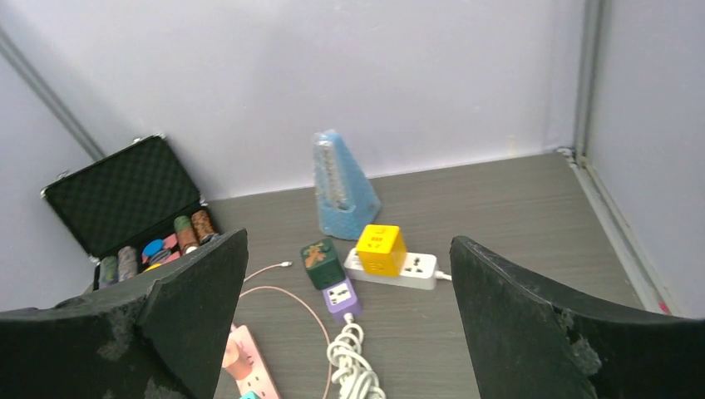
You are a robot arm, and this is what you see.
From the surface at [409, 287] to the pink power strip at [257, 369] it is 10 inches.
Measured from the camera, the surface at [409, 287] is 23 inches away.
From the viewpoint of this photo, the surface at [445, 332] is 20 inches away.
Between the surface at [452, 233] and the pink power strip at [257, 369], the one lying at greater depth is the surface at [452, 233].
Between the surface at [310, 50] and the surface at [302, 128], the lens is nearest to the surface at [310, 50].
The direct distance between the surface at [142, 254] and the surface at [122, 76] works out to 17 inches.
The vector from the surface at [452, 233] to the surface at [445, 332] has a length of 8 inches.
